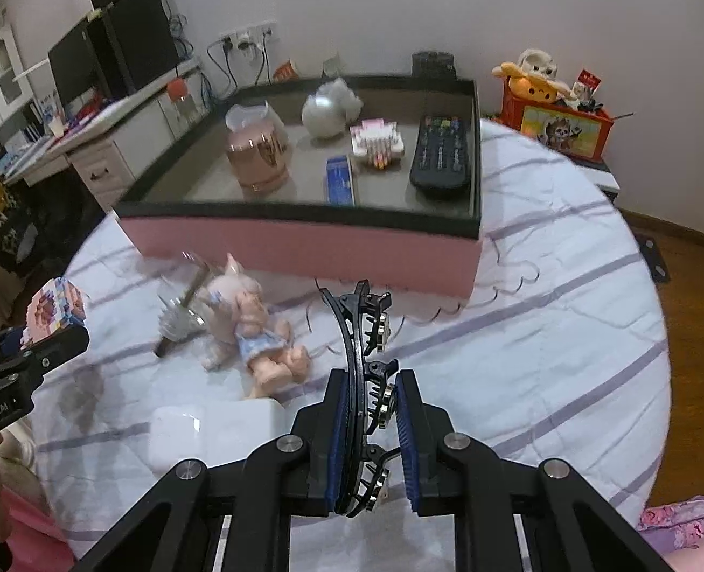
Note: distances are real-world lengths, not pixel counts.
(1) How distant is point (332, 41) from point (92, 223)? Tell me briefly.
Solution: Approximately 153.8 cm.
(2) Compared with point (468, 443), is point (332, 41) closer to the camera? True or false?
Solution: False.
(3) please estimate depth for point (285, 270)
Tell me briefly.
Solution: Roughly 21.9 cm from the viewpoint.
